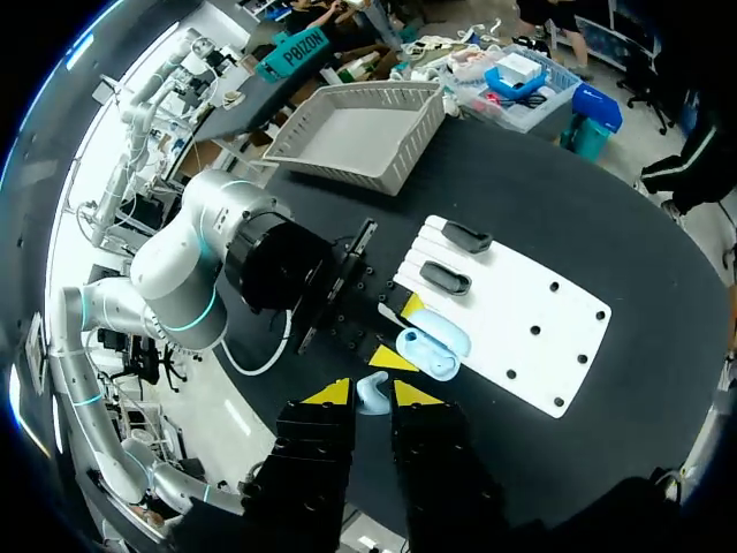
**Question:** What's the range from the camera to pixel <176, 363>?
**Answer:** about 215.6 cm

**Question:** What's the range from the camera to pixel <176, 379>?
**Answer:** about 213.3 cm

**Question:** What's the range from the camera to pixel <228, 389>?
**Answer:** about 164.1 cm

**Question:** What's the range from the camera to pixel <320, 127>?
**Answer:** about 51.1 cm

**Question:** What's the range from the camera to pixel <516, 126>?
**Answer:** about 39.2 cm

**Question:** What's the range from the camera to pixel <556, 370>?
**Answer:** about 22.4 cm

